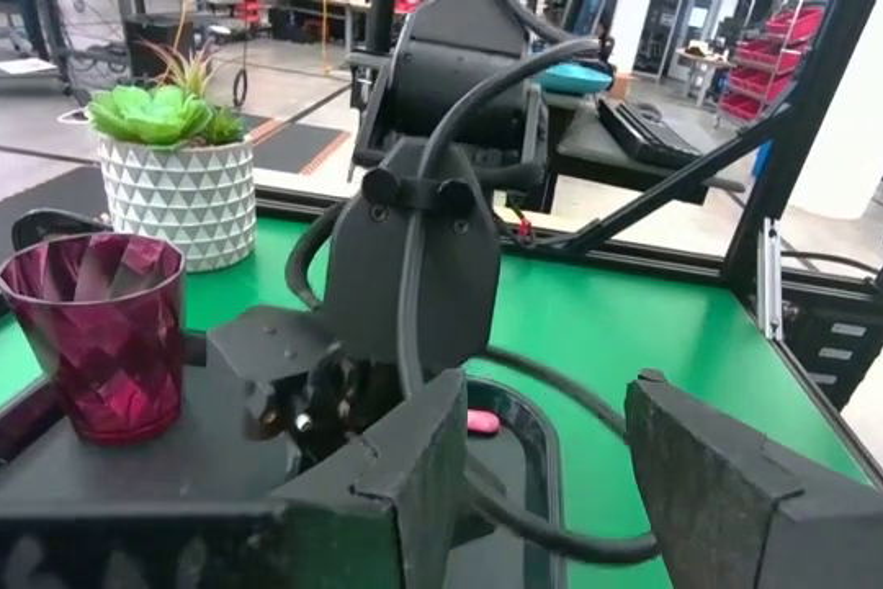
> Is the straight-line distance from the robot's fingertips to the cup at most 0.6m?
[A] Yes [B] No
[A]
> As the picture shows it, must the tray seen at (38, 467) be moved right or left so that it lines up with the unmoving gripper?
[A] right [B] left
[A]
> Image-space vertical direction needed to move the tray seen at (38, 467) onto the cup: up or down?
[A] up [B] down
[A]
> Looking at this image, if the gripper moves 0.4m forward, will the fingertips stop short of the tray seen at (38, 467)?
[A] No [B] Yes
[A]
